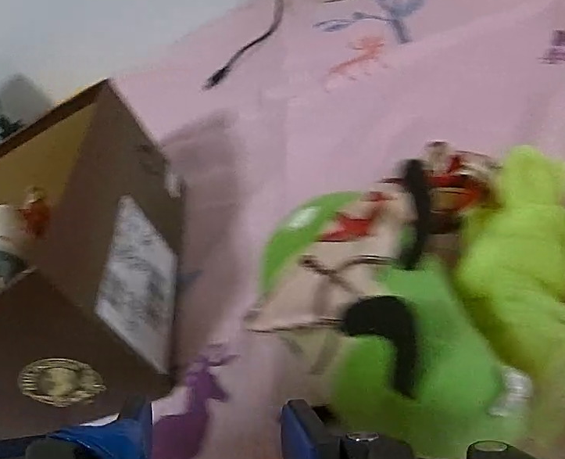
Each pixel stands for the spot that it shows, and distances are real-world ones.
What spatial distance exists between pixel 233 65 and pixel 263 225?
25.9 cm

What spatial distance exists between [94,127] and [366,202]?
0.627 ft

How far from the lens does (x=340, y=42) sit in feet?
1.621

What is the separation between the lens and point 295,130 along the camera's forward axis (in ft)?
1.383

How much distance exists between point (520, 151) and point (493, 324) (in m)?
0.077

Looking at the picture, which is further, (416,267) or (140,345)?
(140,345)

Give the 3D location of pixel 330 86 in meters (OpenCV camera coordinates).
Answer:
(0.039, -0.111, 0.444)

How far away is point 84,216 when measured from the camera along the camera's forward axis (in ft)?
0.945

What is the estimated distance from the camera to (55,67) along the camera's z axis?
2.267ft

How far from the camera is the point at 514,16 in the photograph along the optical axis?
1.308 feet

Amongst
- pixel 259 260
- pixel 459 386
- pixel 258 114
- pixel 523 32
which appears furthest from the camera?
pixel 258 114

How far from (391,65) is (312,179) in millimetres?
126

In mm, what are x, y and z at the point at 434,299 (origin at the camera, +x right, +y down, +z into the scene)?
(52, 23, 194)

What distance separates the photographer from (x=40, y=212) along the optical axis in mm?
430

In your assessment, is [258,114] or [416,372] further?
[258,114]

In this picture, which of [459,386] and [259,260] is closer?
[459,386]

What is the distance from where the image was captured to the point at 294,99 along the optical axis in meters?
0.456

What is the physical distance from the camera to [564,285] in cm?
21.0

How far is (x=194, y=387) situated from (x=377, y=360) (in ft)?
0.453

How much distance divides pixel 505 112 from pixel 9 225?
33.0 cm

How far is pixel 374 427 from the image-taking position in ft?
0.621

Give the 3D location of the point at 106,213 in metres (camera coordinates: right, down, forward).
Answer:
(-0.096, -0.009, 0.309)

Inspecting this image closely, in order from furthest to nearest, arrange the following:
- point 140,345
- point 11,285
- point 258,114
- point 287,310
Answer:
1. point 258,114
2. point 140,345
3. point 11,285
4. point 287,310
